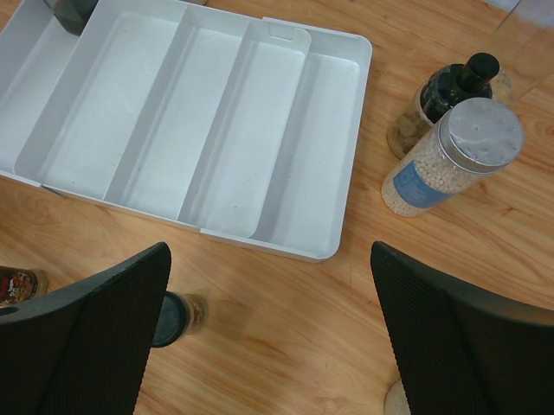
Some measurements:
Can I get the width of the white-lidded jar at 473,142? 5.7 centimeters
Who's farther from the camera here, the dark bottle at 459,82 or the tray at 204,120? the tray
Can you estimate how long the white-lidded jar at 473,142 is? 14.8 centimeters
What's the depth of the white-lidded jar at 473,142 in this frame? 24.0 centimeters
